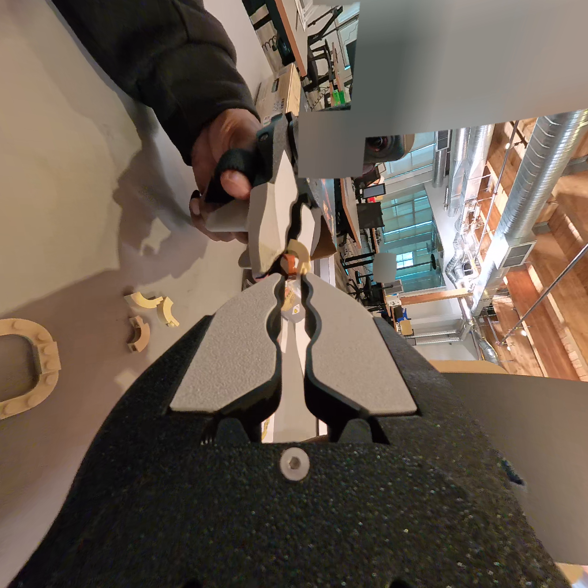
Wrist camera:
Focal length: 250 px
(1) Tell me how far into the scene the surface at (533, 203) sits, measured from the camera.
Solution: 304.9 centimeters
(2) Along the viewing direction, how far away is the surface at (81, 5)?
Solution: 16.5 centimeters
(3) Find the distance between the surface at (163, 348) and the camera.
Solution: 20.5 centimeters
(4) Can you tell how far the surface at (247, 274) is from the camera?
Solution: 34.0 centimeters
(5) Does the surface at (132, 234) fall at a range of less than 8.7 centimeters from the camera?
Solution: nope
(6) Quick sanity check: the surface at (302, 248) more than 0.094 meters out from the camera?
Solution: yep
